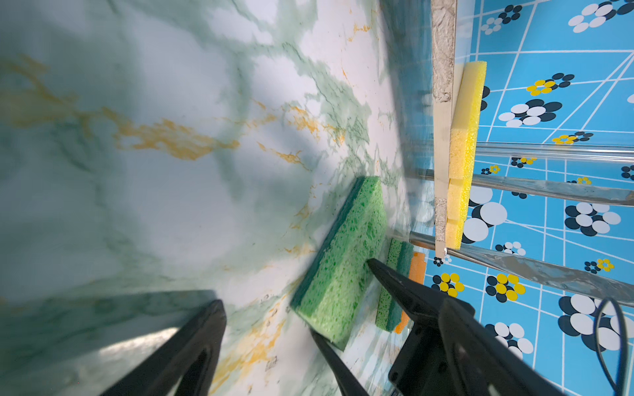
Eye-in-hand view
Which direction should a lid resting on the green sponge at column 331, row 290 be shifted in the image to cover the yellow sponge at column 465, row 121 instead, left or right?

right

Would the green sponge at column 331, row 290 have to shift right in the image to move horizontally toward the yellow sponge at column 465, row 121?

yes

